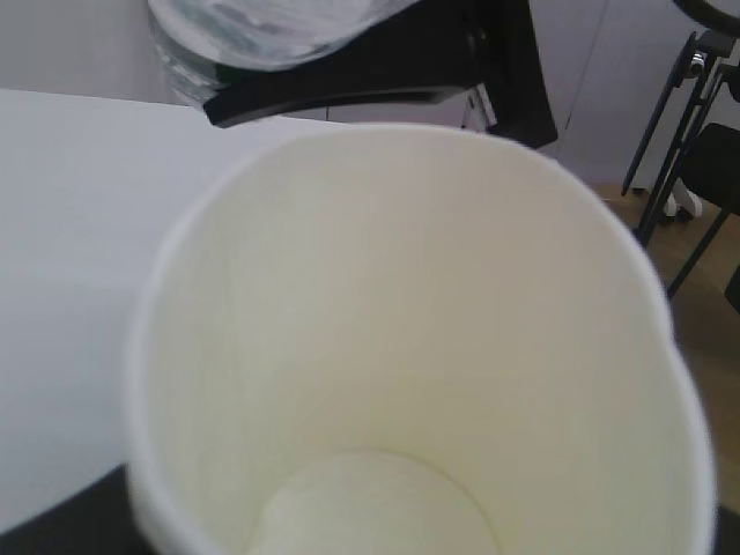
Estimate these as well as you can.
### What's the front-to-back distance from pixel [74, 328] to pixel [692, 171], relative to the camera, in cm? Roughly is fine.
Around 107 centimetres

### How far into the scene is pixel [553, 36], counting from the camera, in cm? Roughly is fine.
Around 157 centimetres

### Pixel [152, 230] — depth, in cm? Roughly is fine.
Around 33 centimetres

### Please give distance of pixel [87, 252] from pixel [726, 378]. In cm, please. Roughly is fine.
Around 143 centimetres

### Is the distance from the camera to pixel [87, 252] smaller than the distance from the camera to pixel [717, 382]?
Yes

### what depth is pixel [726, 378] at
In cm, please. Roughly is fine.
Around 132 centimetres

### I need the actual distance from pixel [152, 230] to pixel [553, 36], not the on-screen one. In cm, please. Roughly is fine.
Around 151 centimetres

